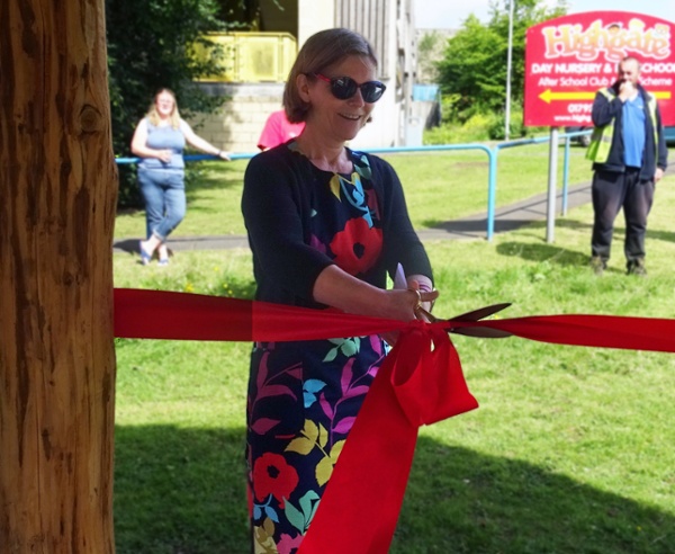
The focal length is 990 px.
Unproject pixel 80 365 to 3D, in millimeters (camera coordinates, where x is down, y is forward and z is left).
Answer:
(194, 2166, 563)

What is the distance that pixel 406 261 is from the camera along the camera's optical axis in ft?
8.43

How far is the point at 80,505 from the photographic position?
2191mm

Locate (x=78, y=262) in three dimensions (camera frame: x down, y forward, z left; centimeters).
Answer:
(-3, 212, 56)

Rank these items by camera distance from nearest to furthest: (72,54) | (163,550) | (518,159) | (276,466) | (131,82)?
(72,54) < (276,466) < (163,550) < (131,82) < (518,159)

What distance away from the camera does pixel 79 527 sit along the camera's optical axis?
2197 mm

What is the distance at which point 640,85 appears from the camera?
964cm

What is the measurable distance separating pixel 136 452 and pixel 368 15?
2328 centimetres

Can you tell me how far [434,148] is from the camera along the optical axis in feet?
34.7

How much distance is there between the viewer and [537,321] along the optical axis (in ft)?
7.72

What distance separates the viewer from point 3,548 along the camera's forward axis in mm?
2160

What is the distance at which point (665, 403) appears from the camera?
5562 millimetres

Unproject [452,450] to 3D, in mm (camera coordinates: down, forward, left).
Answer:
(870, 4945, -577)

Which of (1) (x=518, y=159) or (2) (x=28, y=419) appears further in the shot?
(1) (x=518, y=159)

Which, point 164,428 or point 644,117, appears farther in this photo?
point 644,117

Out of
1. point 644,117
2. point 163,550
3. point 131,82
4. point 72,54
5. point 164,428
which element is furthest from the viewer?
point 131,82

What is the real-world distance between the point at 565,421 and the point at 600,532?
1.29 metres

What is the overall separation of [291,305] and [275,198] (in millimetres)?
268

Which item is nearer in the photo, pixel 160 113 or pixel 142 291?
pixel 142 291

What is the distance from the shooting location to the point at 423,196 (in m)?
16.7

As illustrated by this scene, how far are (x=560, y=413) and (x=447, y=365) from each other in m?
3.30

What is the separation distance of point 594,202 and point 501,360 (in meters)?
3.21

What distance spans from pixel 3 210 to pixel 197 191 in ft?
53.0
